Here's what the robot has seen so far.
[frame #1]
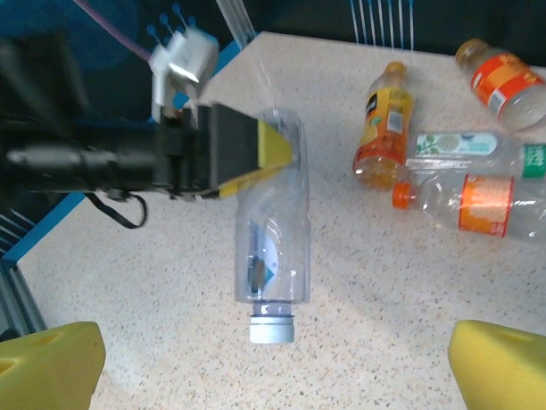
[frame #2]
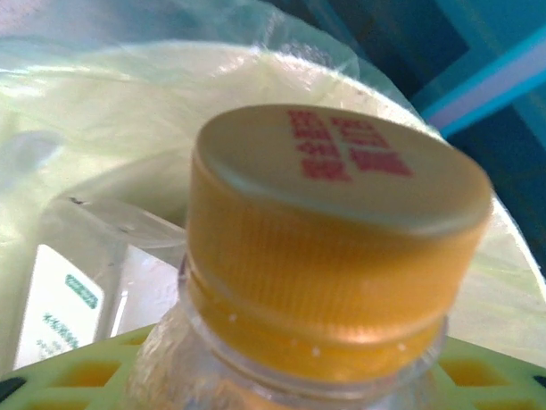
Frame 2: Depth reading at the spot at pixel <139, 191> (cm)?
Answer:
Approximately 20.7 cm.
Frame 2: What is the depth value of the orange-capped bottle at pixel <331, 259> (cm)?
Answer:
Roughly 4.8 cm.
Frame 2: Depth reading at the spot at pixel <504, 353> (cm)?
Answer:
The camera is 15.1 cm from the spot at pixel <504, 353>.
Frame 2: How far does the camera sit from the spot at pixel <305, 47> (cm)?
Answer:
It's about 12.3 cm away.
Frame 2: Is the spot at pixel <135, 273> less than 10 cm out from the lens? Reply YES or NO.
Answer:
NO.
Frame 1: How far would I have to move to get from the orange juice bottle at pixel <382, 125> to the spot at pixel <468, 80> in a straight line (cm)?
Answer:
I'd say 15.8 cm.
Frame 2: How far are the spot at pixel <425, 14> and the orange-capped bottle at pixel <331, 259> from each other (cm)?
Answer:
~15.5 cm
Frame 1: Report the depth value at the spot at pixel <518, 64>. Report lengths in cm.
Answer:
The spot at pixel <518, 64> sits about 40.7 cm away.
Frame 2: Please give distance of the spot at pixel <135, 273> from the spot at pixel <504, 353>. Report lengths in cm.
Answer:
roughly 16.7 cm
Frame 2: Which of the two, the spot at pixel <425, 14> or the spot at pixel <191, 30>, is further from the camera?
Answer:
That would be the spot at pixel <425, 14>.
